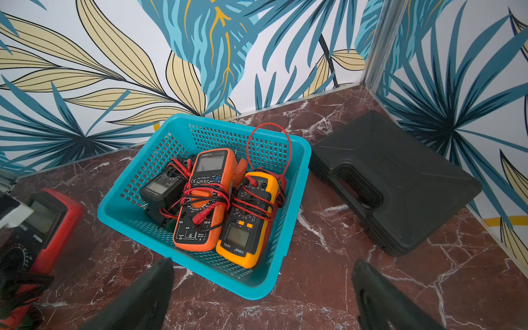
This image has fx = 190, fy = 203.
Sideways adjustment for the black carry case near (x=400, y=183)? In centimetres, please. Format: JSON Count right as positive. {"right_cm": 24.9}
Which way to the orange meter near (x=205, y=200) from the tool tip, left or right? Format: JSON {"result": "left"}
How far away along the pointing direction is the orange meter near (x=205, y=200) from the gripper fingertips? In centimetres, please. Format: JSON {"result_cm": 19.1}
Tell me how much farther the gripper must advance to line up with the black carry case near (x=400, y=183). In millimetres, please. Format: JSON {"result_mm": 218}
